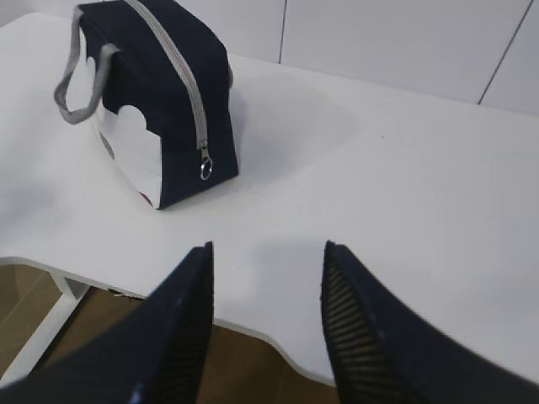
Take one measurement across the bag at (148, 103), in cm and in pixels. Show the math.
True size ~ 20.7 cm
Endpoints: (60, 109), (228, 98)
Size in pixels = sqrt((228 - 60)**2 + (109 - 98)**2) = 168 px
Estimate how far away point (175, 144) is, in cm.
49.2
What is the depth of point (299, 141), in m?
0.692
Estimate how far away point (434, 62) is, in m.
0.769
